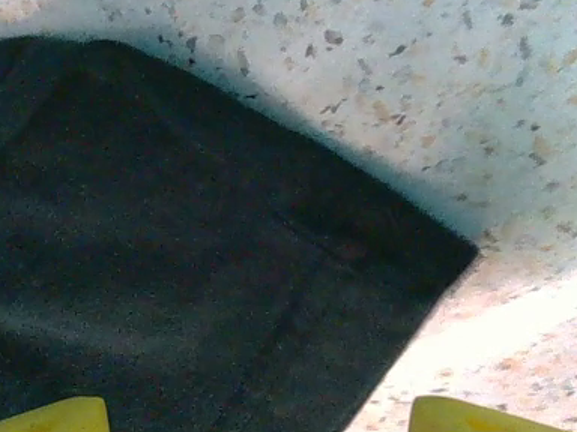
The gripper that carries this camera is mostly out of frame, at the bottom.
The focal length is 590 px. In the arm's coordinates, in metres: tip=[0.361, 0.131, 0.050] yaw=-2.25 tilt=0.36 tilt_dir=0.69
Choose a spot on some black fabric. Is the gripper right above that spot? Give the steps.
Black fabric: pixel (14, 225)
Spot straight below the gripper: (314, 313)
Offset right in the picture ≈ -0.072 m
Offset up in the picture ≈ 0.013 m
Picture right, in the arm's axes = (cos(yaw), sin(yaw)) = (cos(-2.25), sin(-2.25)) = (-0.628, -0.778)
Picture up, in the arm's axes = (-sin(yaw), cos(yaw)) = (0.778, -0.628)
Move = offset right × picture right + offset up × picture up = -0.072 × (-0.628, -0.778) + 0.013 × (0.778, -0.628) = (0.055, 0.048) m
New position = tip + move = (0.361, 0.131) + (0.055, 0.048) = (0.416, 0.179) m
Length of the move = √(0.055² + 0.048²) = 0.073 m
Lined up (within 0.02 m)? 0.073 ≥ 0.02, so no
